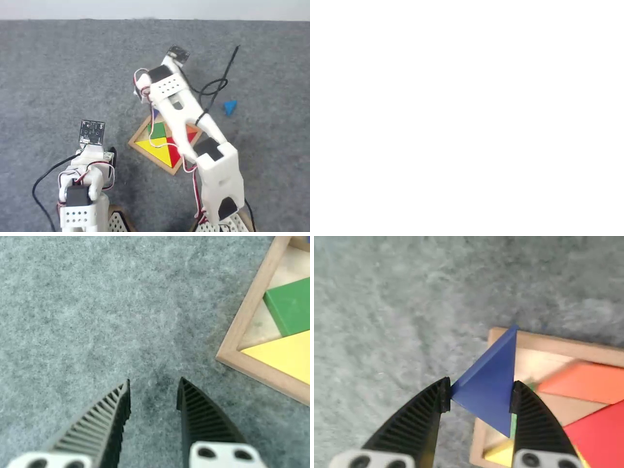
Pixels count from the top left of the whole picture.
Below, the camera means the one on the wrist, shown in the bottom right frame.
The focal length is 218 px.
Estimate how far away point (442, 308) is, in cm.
16.5
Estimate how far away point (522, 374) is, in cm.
16.3
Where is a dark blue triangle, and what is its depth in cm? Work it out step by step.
Location: (491, 381)
Endpoints: (456, 381), (513, 381)
Apparent size = 513 - 456 = 57 px
Physical size ≈ 3.3 cm
Distance from the camera = focal length * physical size / apparent size = 218 * 3.3 / 57 = 12.6 cm
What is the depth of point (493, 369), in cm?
11.8
